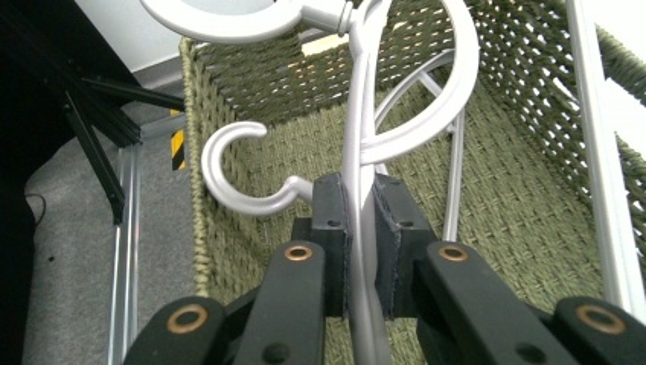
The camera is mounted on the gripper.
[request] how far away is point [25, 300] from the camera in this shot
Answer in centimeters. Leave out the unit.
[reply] 93.8
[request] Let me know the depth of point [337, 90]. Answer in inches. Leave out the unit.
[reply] 13.5
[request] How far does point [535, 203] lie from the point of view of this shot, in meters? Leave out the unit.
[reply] 0.261
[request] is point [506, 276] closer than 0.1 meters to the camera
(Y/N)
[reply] N
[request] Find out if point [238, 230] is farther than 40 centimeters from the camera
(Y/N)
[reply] N
